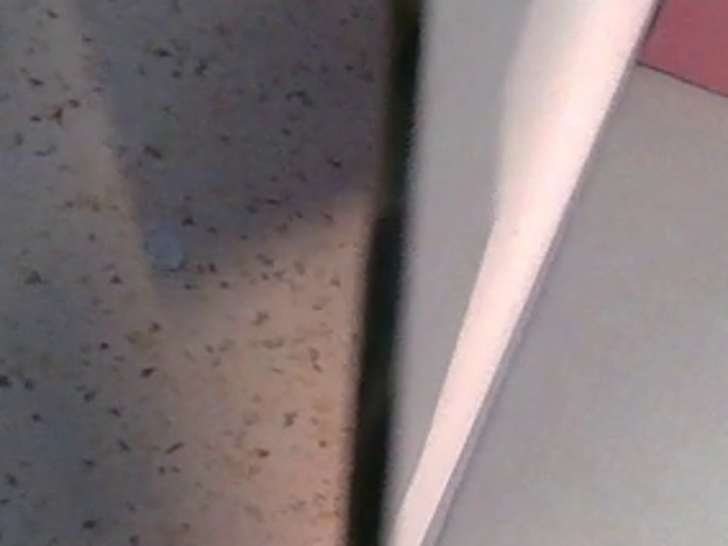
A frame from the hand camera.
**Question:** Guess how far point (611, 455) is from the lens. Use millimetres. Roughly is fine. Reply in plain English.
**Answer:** 202 mm from the camera.

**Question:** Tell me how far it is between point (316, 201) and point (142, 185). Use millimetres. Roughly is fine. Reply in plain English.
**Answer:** Somewhere around 37 mm.

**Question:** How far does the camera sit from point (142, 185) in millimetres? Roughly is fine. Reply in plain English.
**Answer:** 196 mm from the camera.

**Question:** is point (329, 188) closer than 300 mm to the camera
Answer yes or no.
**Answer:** yes

